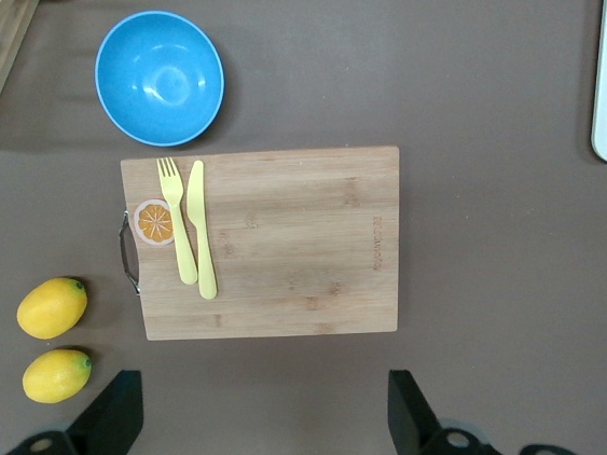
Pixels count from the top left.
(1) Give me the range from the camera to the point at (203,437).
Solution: around 59.8 centimeters
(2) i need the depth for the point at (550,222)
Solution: around 52.5 centimeters
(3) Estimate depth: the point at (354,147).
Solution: around 49.9 centimeters
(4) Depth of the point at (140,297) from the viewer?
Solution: around 53.3 centimeters
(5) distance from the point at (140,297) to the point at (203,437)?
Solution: around 23.1 centimeters
